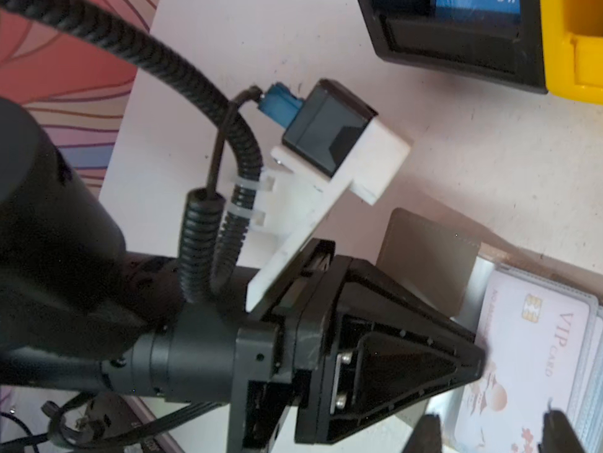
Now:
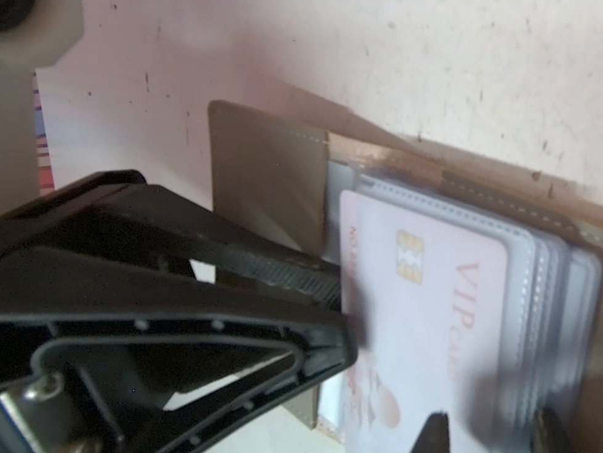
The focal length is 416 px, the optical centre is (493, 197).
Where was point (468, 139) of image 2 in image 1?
[571, 262]
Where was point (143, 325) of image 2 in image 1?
[403, 333]
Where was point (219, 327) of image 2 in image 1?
[430, 342]
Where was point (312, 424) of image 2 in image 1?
[398, 437]
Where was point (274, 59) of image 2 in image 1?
[439, 190]
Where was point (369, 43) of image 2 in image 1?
[518, 201]
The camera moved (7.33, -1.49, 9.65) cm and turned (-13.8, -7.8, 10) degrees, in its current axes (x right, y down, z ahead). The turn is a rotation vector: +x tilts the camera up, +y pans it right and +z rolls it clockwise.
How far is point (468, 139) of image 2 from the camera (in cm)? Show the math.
Same point in image 1: (571, 262)
Lens distortion: small
Without the rotation = (571, 262) rotated by (13.8, 7.8, -10) degrees = (633, 142)
Parallax in x = 633 − 468 = 165 px
Pixels from centre = 633 − 493 = 140 px
Depth = (focal length × move right − pixels from centre × move ahead) ÷ parallax = (416 × 7.33 − 140 × 9.65) ÷ 165 = (3049.28 − 1351) ÷ 165 = 1698.28 ÷ 165 = 10.3 cm
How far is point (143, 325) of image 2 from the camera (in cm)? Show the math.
Same point in image 1: (403, 333)
Lens distortion: small, but non-square pixels can throw off triangulation
Depth by eye ≈ 9.9 cm
